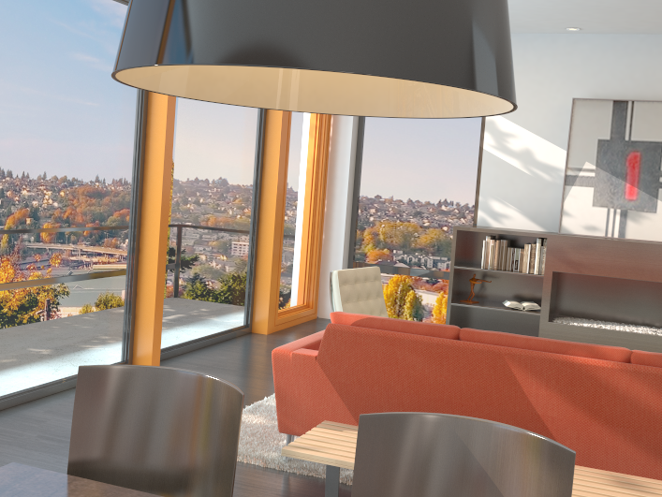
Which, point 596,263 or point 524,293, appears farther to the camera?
point 524,293

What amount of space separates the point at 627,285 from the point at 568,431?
4.14m

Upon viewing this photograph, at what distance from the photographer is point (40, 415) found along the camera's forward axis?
16.2ft

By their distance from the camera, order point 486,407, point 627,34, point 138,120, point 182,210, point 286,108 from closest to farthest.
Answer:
point 286,108, point 486,407, point 138,120, point 182,210, point 627,34

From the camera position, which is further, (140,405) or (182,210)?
(182,210)

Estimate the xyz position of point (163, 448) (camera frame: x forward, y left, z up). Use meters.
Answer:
(2.17, 0.43, -0.52)

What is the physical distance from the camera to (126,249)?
6037 millimetres

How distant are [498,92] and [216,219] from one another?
632cm

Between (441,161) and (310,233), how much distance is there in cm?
160

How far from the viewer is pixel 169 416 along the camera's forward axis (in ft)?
7.14

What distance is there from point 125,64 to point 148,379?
132 cm

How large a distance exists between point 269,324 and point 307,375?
3.88 m

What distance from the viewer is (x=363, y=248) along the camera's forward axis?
30.1 feet

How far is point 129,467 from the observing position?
2178mm

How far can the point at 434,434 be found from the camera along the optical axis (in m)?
1.92

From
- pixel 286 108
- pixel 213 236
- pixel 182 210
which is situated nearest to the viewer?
pixel 286 108

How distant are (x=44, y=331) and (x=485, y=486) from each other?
160 inches

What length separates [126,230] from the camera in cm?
602

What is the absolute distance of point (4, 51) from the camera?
4.74 m

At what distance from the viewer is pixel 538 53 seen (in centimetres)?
831

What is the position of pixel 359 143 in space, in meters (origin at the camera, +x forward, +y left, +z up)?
(9.10, -0.31, 1.15)

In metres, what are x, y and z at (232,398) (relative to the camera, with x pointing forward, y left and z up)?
(2.04, 0.24, -0.37)

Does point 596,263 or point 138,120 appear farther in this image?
point 596,263
